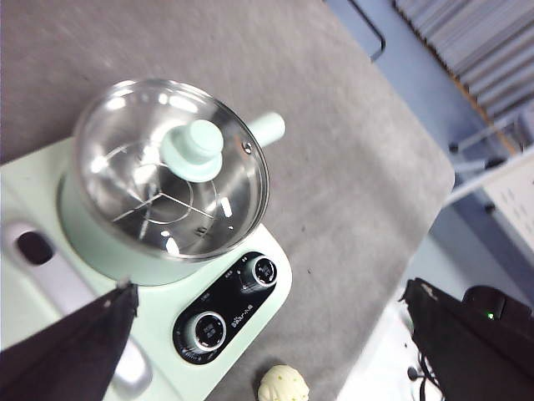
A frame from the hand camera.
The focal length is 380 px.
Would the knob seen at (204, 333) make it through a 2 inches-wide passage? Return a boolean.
true
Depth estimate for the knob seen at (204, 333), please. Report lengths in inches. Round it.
13 inches
